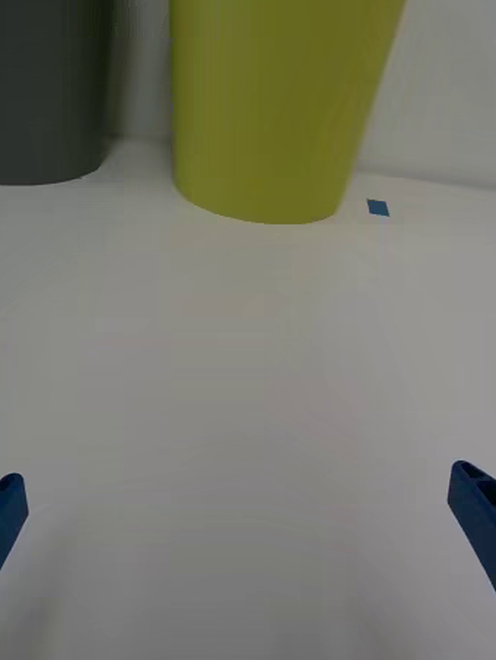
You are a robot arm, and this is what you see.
How far from the gray bin at [16, 10] is pixel [417, 209], in millimetres? Just the number. Answer: 383
I'm trying to tell which is farther from the camera, the gray bin at [16, 10] or pixel [72, 541]. Answer: gray bin at [16, 10]
Give me the depth of pixel [417, 209]. Give it in millimetres. Just the number. Answer: 557
What distance separates pixel [72, 541] from pixel [394, 249], in millimetres? Just the number. Answer: 346
Estimate depth: pixel [16, 466]. Give it in millimetres. Just the number. Answer: 238
What's the distance to pixel [184, 219] from the camera position, in millimetres? Just the number. Answer: 467
i need the depth for pixel [152, 268]
Give it in millimetres. Just the number. Answer: 391
Guess how far pixel [394, 249] is from the lens. Give it in millimetres. Just the number. Answer: 468
